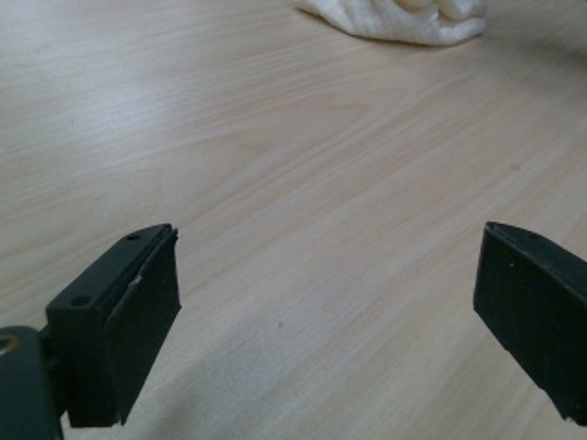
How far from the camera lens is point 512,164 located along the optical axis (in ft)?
0.78

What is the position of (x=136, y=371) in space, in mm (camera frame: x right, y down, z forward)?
(-30, 29, 75)

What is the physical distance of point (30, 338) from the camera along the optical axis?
0.205 ft

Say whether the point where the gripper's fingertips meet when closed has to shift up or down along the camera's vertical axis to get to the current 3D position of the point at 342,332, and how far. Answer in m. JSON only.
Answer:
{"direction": "down", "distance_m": 0.035}

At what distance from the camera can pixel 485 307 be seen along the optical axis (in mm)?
94

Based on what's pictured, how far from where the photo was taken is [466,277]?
178mm

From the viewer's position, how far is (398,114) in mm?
250

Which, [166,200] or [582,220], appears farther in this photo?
[582,220]

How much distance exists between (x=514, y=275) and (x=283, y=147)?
0.486 feet

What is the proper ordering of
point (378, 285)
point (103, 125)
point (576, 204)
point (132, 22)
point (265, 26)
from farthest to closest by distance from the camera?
point (265, 26), point (132, 22), point (576, 204), point (103, 125), point (378, 285)

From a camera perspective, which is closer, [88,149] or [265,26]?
[88,149]

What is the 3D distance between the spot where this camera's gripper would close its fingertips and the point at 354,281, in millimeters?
59

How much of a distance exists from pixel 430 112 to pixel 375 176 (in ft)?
0.27

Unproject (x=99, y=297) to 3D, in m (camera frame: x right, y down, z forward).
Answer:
(-0.032, 0.013, 0.065)

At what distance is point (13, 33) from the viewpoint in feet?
0.78

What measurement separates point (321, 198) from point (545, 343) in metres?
0.13

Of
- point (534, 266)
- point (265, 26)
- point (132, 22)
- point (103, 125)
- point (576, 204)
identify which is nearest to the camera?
point (534, 266)

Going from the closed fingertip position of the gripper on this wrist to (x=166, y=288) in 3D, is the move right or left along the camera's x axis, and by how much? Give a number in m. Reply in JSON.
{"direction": "left", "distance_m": 0.037}

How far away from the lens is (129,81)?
0.742 feet

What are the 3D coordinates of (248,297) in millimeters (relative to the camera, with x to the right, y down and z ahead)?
(-17, 30, 154)

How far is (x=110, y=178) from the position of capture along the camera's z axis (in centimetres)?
17.8

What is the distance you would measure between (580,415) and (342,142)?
175 mm

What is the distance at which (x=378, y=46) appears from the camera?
306mm

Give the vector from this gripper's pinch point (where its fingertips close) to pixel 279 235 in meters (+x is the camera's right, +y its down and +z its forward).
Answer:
(-0.014, -0.001, 0.062)

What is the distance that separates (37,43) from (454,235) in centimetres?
26.1

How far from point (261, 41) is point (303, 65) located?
0.04 metres

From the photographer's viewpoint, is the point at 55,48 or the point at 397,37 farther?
the point at 397,37
